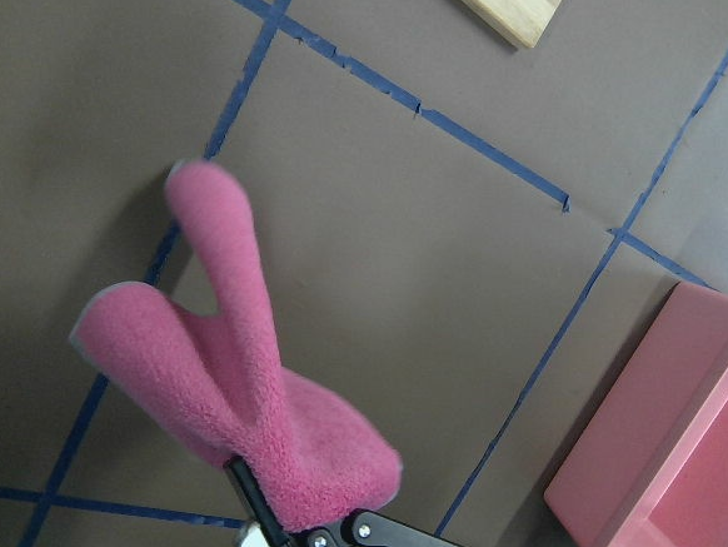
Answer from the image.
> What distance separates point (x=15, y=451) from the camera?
Approx. 42.9 cm
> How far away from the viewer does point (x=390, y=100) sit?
Approx. 43.9 cm
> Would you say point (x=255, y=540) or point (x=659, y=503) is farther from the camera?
Point (x=659, y=503)
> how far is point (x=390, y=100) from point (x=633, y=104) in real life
Approx. 24.3 cm
